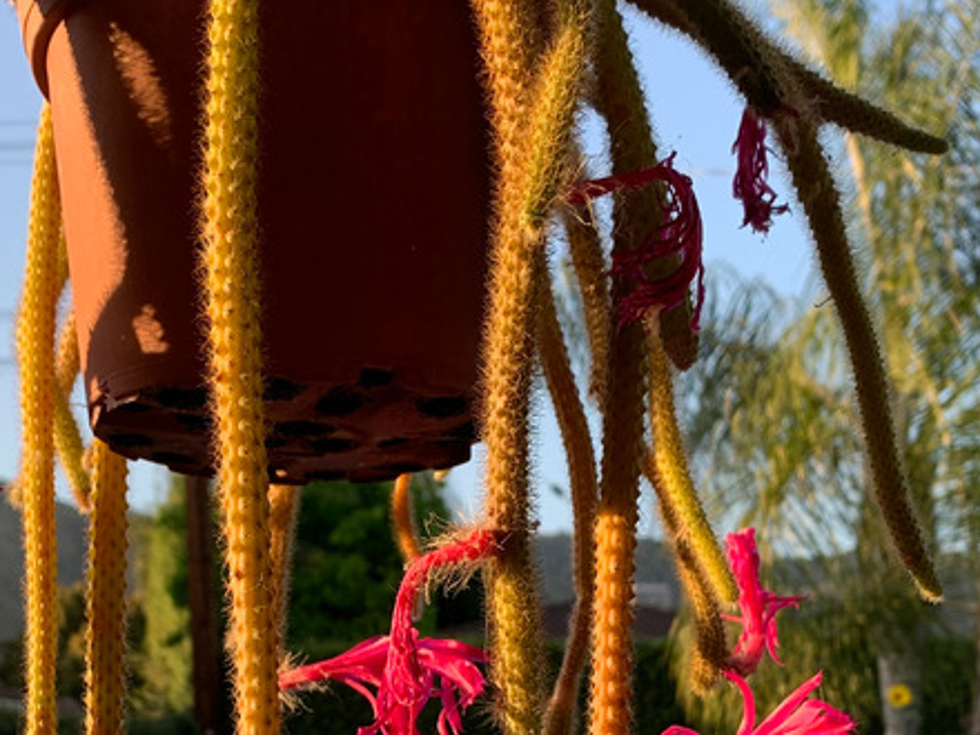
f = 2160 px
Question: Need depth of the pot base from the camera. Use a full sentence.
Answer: The z-distance from the camera to the pot base is 643 millimeters.

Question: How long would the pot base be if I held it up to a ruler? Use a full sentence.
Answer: The true length of the pot base, not its pixel size, is 114 millimeters.

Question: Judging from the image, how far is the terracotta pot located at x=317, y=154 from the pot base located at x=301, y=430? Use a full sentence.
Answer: From the terracotta pot located at x=317, y=154 to the pot base located at x=301, y=430 it is 90 millimeters.

